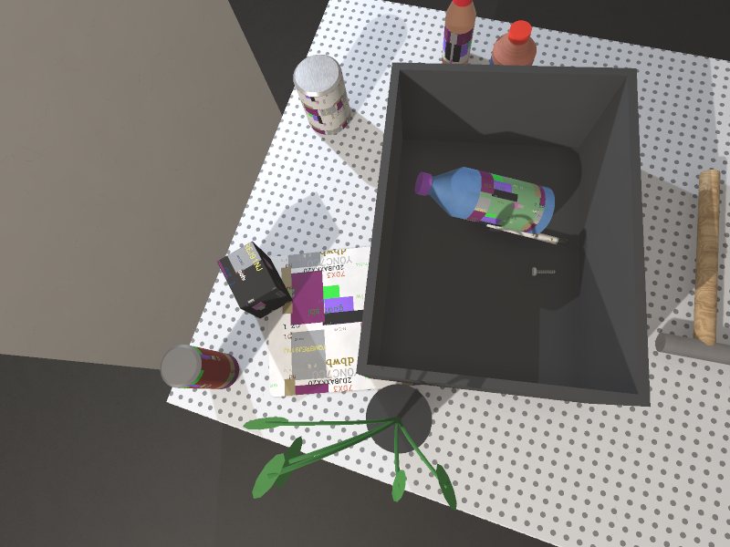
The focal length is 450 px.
Query: Tell me how far into the scene the can @ (198,368) sits, measured from the camera. [cm] Use a full sentence.
Result: From the viewpoint of this photo, the can @ (198,368) is 55.0 centimeters away.
Query: Where along the depth axis is the box @ (254,281), counting from the camera? [cm] Use a full sentence.
Result: The box @ (254,281) lies at roughly 62.1 centimeters from the camera.
Query: Estimate the distance from the camera to the bottle @ (490,199). [cm] Use a full sentence.
Result: Along the camera's viewing axis, the bottle @ (490,199) is 60.1 centimeters out.
Query: In this photo, does point (528,170) lie less than 30 centimeters from the point the shot was taken from?
Result: No
Query: Find which of point (435,117) and point (272,109) lies farther from the camera. Use a full sentence.
Result: Out of point (435,117) and point (272,109), the one further from the camera is point (272,109).
Query: i need the depth for point (461,206)
[cm] Use a full sentence.
Result: Seen from the camera, point (461,206) lies at a depth of 60.3 centimeters.
